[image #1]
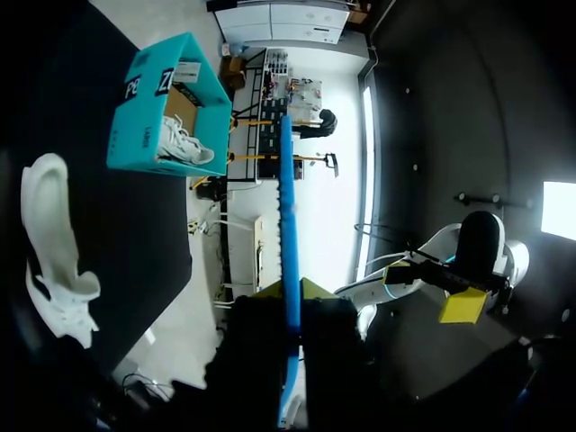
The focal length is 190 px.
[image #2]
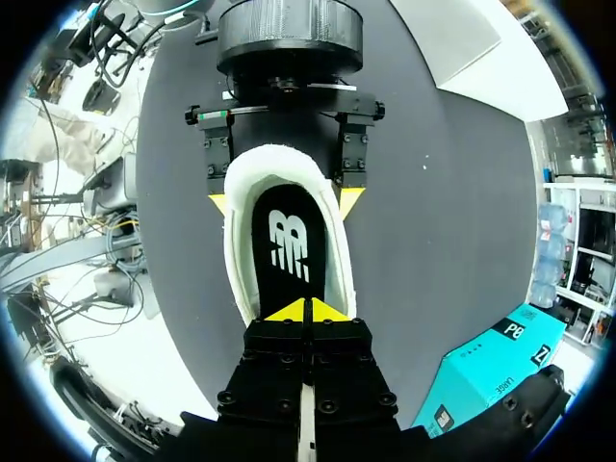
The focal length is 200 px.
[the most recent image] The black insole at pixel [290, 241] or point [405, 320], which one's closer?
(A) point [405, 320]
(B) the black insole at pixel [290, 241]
B
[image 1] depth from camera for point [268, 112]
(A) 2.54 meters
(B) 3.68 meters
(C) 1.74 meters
A
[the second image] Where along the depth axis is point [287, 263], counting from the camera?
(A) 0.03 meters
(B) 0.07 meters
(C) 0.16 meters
C
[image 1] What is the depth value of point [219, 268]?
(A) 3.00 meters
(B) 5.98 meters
A
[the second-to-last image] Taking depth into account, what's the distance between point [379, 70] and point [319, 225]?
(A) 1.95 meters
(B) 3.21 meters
B
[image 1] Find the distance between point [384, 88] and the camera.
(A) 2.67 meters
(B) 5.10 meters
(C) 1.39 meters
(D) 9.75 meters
A
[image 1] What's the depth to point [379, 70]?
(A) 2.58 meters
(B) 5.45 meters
A
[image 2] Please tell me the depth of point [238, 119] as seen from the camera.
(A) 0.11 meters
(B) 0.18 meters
B
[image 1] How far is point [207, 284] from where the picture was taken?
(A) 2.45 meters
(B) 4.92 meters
A
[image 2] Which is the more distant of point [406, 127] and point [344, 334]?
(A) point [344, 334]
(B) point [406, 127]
B
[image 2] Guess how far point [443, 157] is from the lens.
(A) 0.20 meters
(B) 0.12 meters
A
